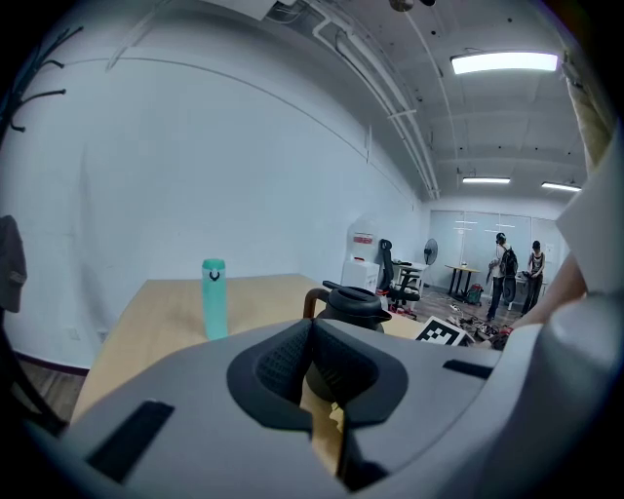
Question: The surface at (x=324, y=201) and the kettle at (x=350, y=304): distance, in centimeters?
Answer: About 127.9 centimeters.

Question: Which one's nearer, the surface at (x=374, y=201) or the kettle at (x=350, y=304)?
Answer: That's the kettle at (x=350, y=304).

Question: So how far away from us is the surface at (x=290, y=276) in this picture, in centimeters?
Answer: That's 111.3 centimeters.

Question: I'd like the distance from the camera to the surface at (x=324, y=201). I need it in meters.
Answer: About 1.385 meters.

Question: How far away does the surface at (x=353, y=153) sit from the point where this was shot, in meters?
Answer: Somewhere near 1.630 meters.

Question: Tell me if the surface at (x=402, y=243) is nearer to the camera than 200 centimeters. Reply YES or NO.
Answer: NO.

